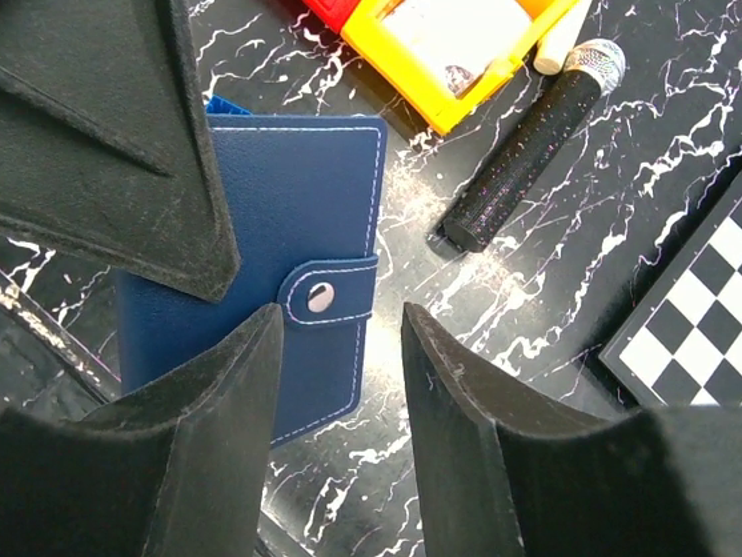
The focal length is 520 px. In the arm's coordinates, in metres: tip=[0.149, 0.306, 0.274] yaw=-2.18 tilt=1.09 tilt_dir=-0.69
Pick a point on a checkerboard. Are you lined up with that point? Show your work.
Checkerboard: at (693, 345)
Spot straight below the gripper: (334, 320)
Offset right in the picture ≈ 0.342 m
Offset up in the picture ≈ 0.004 m
Picture right, in the arm's axes = (cos(yaw), sin(yaw)) = (cos(-2.18), sin(-2.18)) = (-0.572, -0.820)
Picture up, in the arm's axes = (-sin(yaw), cos(yaw)) = (0.820, -0.572)
Move = offset right × picture right + offset up × picture up = 0.342 × (-0.572, -0.820) + 0.004 × (0.820, -0.572) = (-0.192, -0.283) m
Target = tip + move = (0.149, 0.306) + (-0.192, -0.283) = (-0.043, 0.023) m
Length of the move = √((-0.192)² + (-0.283)²) = 0.342 m
Lined up (within 0.02 m)? 0.342 ≥ 0.02, so no
